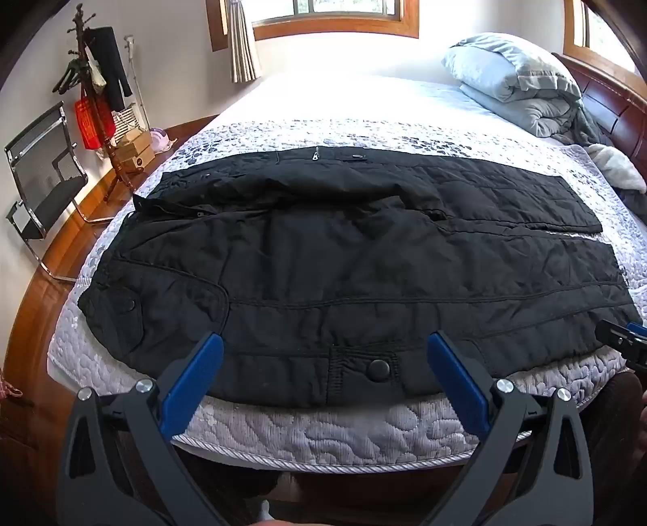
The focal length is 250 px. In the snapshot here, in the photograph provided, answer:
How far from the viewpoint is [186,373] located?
7.0 centimetres

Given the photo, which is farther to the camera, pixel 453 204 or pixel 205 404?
pixel 453 204

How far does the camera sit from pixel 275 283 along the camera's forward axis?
0.757 feet

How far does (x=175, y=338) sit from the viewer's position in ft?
0.630

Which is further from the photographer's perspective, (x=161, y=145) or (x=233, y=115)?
(x=161, y=145)

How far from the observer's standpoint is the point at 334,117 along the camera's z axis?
0.602m

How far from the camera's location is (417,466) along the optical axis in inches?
5.49

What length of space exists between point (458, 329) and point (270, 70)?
2.028 meters

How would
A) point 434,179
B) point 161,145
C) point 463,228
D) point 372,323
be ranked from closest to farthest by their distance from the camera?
point 372,323 → point 463,228 → point 434,179 → point 161,145

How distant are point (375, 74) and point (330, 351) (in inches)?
74.25

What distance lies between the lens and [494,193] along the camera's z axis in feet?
1.065

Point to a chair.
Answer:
[45,182]

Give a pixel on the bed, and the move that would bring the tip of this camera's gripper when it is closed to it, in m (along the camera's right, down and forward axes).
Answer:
(324, 437), offset (0.000, 0.096, 0.029)

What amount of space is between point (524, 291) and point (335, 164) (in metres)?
0.299

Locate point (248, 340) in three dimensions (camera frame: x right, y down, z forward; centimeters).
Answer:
(-6.4, 6.2, 19.6)

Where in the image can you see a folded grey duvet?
(514,81)

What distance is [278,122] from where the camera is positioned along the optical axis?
59.8 centimetres

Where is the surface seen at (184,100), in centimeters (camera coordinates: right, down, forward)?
(-123.2, -145.8, 156.4)

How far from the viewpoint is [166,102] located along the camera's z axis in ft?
5.025

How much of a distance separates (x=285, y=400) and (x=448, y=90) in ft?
4.810
